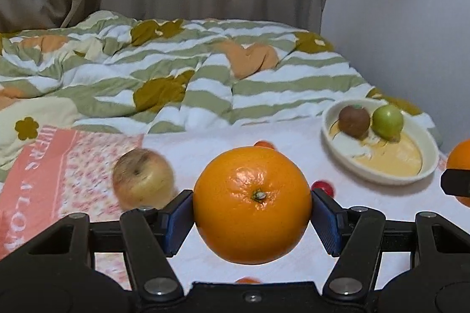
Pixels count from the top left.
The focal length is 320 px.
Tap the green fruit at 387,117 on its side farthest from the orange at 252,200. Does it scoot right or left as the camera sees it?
left
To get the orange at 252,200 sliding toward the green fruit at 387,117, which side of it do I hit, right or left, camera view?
left
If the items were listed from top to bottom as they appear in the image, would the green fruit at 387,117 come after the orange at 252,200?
no
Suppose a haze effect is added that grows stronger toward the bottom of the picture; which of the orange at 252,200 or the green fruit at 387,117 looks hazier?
the orange
